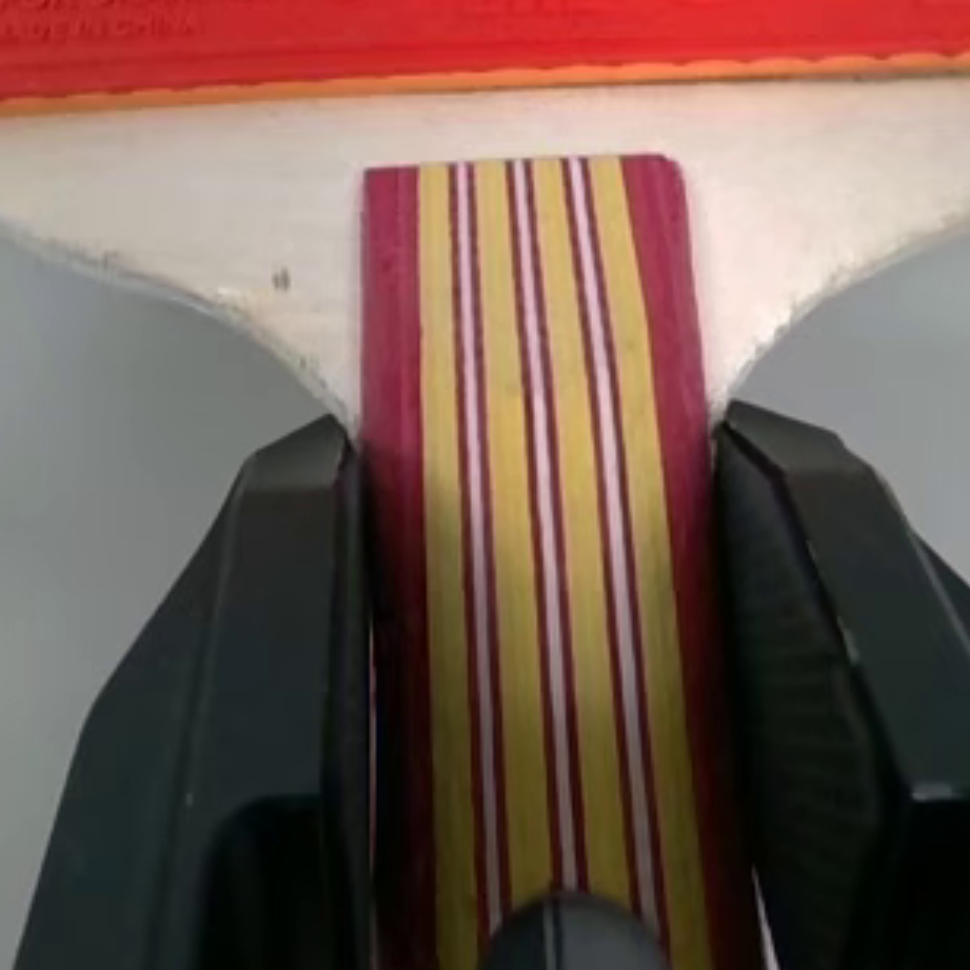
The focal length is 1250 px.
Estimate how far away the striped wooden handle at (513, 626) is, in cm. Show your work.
Physical size ≈ 2.1 cm
Endpoints: (381, 629), (716, 622)
Size in pixels = √((716 - 381)² + (629 - 622)²) = 335 px
Depth = focal length · physical size / size in pixels = 1250 · 2.1 / 335 = 7.8 cm
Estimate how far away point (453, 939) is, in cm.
7.2
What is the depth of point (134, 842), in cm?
5.9
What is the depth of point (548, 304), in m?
0.087
